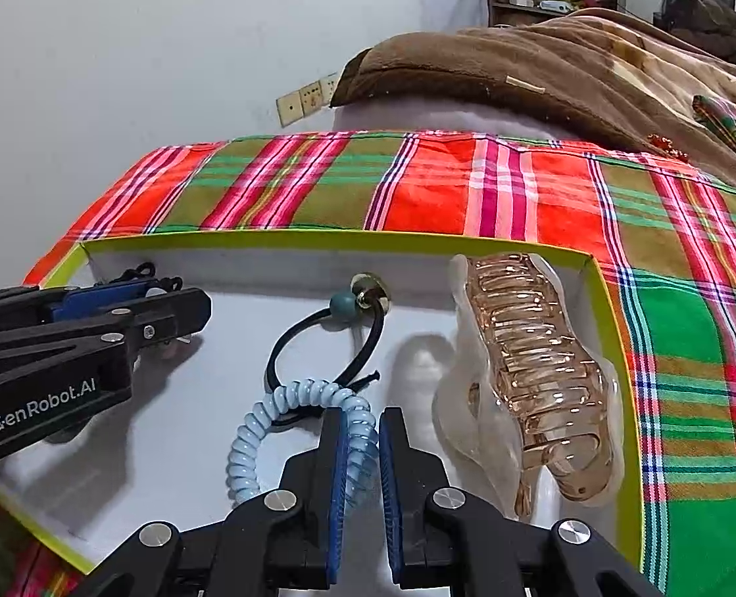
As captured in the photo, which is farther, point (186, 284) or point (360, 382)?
point (186, 284)

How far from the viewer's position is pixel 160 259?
0.20 m

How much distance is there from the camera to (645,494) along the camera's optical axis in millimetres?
104

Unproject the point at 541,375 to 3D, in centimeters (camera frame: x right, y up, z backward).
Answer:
(4.3, -1.8, -9.2)

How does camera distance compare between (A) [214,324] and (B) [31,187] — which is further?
(B) [31,187]

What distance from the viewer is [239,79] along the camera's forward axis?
87.2cm

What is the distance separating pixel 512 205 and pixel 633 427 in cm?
14.6

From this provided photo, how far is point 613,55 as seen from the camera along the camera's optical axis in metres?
0.48

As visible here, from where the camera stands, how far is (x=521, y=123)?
1.077 ft

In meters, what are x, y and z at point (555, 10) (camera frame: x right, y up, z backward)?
(0.940, 1.458, -1.482)

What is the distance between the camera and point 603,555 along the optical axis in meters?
0.05

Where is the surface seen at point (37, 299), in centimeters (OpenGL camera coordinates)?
(-14.2, 0.2, -13.1)

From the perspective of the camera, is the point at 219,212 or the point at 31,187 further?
the point at 31,187

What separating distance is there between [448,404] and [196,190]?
23.3 cm

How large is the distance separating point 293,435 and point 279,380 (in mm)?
26

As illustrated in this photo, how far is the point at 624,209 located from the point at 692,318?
0.289 ft

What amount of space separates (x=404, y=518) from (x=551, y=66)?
0.48 m

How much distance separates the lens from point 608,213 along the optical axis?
0.21 meters

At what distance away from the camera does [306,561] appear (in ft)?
0.20

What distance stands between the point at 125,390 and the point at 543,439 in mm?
107

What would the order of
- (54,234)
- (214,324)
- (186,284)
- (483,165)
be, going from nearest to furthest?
(214,324) → (186,284) → (483,165) → (54,234)

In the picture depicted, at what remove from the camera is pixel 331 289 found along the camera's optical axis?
0.18 m

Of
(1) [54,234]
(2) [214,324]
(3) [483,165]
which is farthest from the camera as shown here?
(1) [54,234]
